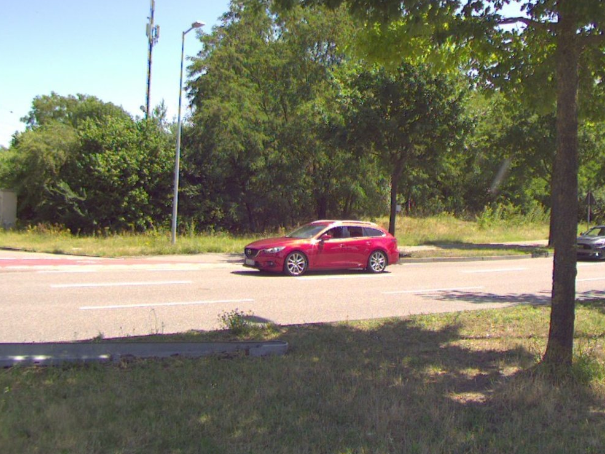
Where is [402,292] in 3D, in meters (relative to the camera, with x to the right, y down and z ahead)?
(1.94, 1.22, 11.84)

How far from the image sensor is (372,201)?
35.2m

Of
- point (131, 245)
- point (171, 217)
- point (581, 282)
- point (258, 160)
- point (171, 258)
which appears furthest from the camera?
point (258, 160)

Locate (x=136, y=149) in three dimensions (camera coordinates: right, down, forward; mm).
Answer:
(-7845, -3521, 28280)

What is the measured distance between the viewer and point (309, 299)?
415 inches

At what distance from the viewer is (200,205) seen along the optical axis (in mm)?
29351

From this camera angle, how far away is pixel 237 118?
29.9 m

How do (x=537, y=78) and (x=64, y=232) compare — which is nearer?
(x=537, y=78)

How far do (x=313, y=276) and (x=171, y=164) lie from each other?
15.5 metres

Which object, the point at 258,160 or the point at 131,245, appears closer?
the point at 131,245

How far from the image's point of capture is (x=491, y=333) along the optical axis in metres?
7.31

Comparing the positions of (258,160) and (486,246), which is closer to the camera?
(486,246)

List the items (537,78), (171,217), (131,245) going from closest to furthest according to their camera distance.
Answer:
(537,78) → (131,245) → (171,217)

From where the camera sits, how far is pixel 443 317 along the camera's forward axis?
8.02 meters

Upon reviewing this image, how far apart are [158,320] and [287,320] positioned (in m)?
1.93

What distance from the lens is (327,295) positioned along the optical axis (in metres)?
11.1

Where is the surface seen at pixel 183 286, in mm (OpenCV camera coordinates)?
(-2330, 1128, 11821)

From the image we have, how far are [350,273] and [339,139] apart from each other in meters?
7.24

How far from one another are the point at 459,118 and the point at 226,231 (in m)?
12.5

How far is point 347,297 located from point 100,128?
67.3 ft

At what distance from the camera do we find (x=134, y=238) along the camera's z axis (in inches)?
970

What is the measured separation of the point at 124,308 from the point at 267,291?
10.2 feet

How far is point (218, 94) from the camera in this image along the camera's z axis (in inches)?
1208
